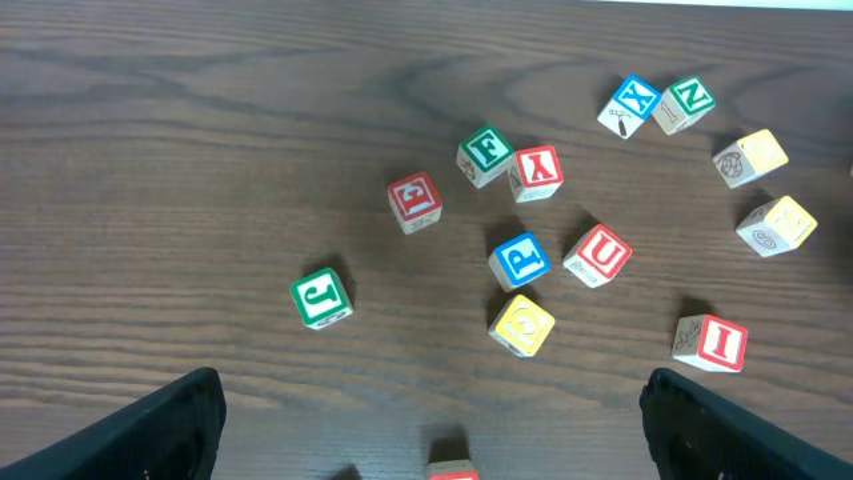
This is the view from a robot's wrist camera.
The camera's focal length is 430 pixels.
Horizontally, relative to the block near (709,347), is the umbrella-marked cube near (317,292) left or right in the picture?
Left
Does moving the gripper forward 30 cm result in the fingertips passing the block near (709,347)? (Y/N)
Y
If the gripper travels 40 cm the way it's pointing, do its fingertips pass the point level with the umbrella-marked cube near (317,292)? (Y/N)
Y
